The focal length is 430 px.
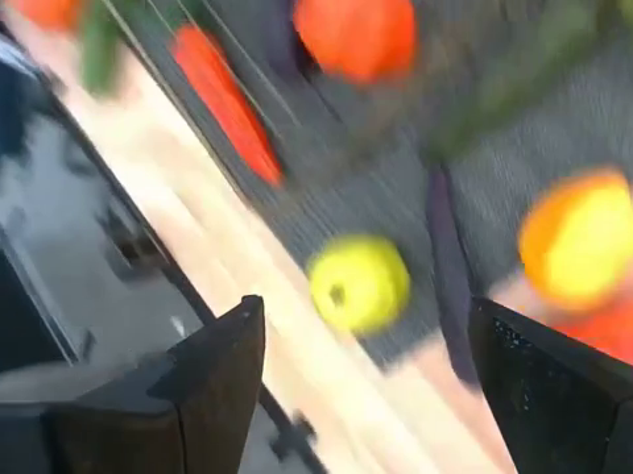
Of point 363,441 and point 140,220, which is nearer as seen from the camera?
point 363,441

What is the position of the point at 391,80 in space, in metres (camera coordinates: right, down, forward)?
(0.056, -0.116, 0.317)

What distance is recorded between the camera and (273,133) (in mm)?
377

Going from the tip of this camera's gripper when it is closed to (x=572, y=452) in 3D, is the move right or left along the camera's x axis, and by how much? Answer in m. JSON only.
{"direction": "right", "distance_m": 0.027}

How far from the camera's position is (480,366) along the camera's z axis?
9.7 cm

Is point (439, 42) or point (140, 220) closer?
point (439, 42)

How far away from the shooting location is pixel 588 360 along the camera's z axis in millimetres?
69

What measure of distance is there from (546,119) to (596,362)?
24.5 centimetres

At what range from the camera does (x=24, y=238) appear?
6.963ft

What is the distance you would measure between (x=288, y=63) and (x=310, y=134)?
0.058 m

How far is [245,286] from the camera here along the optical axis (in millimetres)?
423

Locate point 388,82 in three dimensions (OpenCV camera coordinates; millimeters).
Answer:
(54, -116, 318)

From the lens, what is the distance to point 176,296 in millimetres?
472

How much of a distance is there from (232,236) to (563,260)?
28.9 cm

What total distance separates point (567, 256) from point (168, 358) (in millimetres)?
229

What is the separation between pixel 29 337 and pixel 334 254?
7.486ft

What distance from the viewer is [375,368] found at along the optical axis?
0.362 m

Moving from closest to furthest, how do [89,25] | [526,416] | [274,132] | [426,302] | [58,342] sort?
[526,416] < [426,302] < [274,132] < [89,25] < [58,342]

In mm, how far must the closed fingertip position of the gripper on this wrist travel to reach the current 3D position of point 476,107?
220

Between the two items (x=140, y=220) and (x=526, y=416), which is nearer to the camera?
(x=526, y=416)

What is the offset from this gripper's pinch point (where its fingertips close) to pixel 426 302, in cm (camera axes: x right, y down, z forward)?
(7.2, 3.2, 22.1)

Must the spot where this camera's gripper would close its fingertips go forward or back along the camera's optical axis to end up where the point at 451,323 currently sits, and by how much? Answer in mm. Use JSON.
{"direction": "forward", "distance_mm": 183}

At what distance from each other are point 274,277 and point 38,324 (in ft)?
7.225

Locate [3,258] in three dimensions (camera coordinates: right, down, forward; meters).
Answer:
(-1.605, 0.112, 2.222)

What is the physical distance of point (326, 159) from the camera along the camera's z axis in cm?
35.5

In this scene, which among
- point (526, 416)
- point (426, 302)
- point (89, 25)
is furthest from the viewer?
point (89, 25)

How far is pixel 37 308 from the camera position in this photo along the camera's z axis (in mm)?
2152
